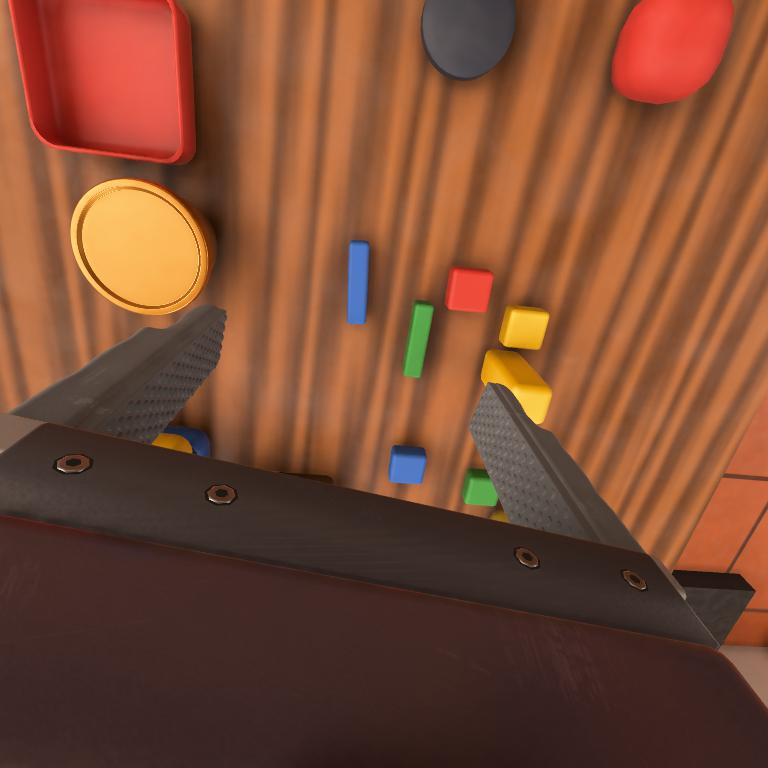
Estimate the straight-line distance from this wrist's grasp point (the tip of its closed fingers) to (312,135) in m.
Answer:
0.227

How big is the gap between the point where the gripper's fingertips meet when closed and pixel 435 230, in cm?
21.1

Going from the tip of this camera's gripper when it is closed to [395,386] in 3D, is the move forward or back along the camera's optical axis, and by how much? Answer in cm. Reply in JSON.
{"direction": "forward", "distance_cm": 22.2}

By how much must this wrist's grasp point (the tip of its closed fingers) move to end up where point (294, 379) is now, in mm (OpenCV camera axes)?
(-70, 1, 215)

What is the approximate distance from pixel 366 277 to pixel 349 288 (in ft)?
0.053

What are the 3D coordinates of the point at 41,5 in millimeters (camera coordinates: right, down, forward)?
(-220, -243, 281)

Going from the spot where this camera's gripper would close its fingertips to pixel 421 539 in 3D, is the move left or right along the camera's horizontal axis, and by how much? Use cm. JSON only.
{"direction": "right", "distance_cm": 1.8}

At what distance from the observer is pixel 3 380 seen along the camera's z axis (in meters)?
0.389

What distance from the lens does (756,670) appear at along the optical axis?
5.745 ft

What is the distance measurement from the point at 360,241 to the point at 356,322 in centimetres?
6.4

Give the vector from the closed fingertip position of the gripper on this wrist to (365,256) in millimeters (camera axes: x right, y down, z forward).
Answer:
(-3, -94, 155)

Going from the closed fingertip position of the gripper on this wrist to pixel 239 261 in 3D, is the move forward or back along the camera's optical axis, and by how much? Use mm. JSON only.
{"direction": "forward", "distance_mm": 170}

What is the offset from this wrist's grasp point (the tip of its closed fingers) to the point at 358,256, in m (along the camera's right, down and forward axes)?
(-0.008, -0.094, 0.155)

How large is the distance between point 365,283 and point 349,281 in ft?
0.042

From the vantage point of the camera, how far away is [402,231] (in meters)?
0.351

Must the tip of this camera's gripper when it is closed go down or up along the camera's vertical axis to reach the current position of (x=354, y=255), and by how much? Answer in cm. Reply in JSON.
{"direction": "up", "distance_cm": 9.5}

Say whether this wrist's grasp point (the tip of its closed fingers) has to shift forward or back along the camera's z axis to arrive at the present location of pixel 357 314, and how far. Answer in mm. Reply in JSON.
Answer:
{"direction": "forward", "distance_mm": 174}

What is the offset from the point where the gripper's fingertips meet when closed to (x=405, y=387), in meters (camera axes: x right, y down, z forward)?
(0.032, 0.008, 0.223)

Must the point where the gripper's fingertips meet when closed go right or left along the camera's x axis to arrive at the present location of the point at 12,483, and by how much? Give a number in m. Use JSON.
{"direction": "left", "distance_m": 0.036}

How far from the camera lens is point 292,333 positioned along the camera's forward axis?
382 mm
